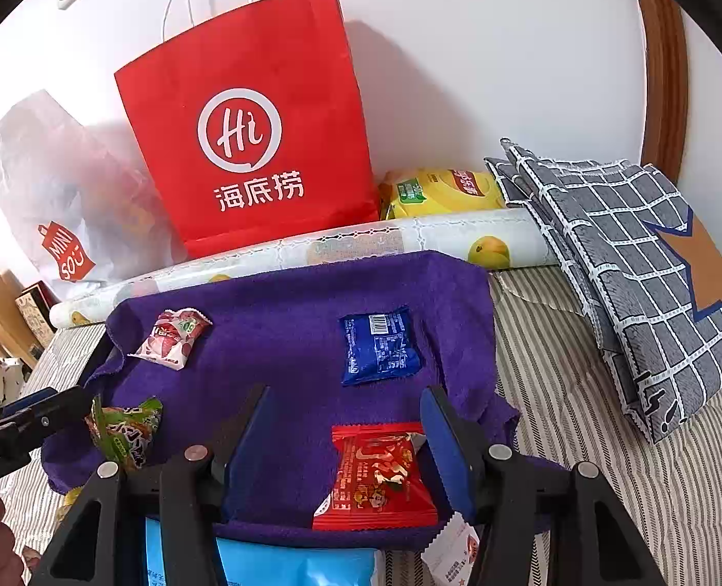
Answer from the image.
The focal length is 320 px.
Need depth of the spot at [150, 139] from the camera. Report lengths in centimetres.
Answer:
Around 23.8 centimetres.
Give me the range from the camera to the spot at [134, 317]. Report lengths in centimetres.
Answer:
Somewhere near 27.9 centimetres.
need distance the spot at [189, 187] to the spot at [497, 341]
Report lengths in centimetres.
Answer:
I'd say 32.1 centimetres.
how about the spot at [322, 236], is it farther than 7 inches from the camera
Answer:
Yes
